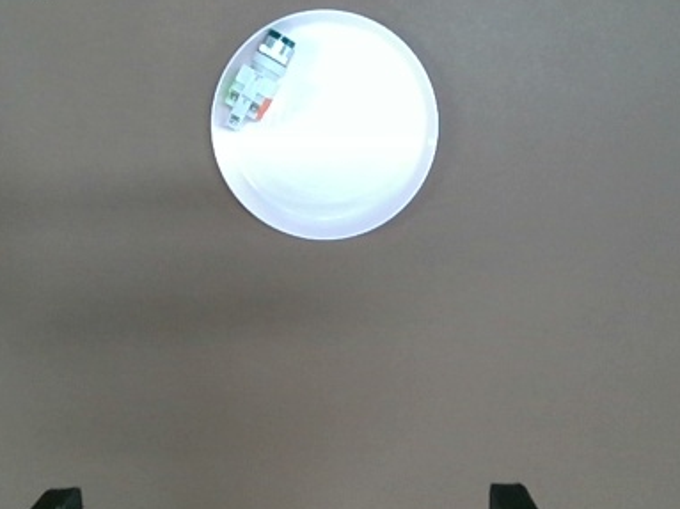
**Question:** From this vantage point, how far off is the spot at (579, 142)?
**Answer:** about 57.3 cm

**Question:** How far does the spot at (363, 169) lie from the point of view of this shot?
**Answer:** about 57.6 cm

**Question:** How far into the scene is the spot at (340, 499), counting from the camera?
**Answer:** about 64.6 cm

